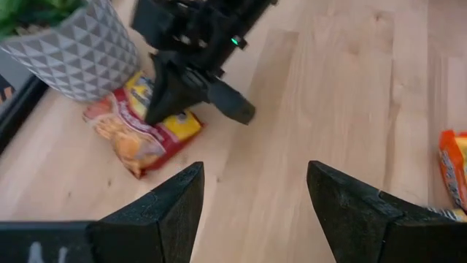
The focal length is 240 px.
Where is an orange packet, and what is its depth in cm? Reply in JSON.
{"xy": [453, 142], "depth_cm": 25.7}
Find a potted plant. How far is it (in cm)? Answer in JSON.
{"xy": [63, 36], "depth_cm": 24.0}
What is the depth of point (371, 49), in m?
0.352
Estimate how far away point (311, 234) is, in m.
0.258
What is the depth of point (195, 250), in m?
0.259
